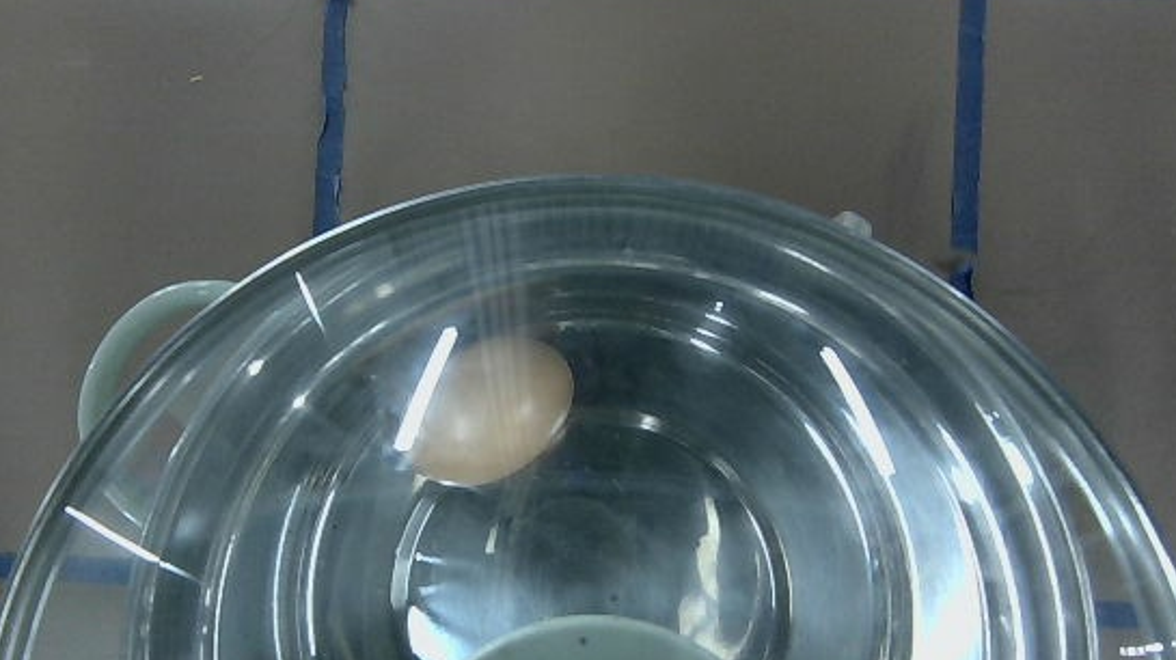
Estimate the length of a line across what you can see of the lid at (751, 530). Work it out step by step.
Physical span: about 23.9 cm
Edges: (24, 551), (1146, 519)
Span in pixels = sqrt((1146 - 24)^2 + (551 - 519)^2) = 1122 px
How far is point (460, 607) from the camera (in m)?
0.320
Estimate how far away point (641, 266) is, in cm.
24.1
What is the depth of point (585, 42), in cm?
38.0
